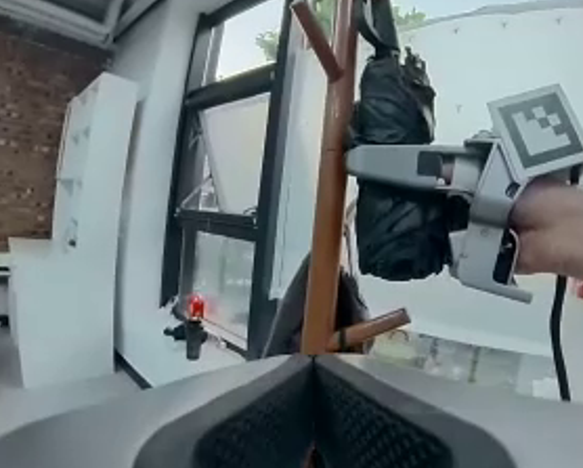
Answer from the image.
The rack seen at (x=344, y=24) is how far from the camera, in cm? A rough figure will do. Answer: About 30 centimeters from the camera.
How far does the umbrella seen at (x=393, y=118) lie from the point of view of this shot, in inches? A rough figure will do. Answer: The umbrella seen at (x=393, y=118) sits about 10 inches away.
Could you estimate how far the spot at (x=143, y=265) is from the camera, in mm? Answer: 1981 millimeters from the camera.
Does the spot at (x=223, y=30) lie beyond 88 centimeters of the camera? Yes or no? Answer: Yes
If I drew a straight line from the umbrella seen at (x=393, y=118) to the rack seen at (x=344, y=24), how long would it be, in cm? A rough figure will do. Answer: My estimate is 13 centimeters.
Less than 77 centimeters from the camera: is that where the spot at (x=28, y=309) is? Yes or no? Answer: No
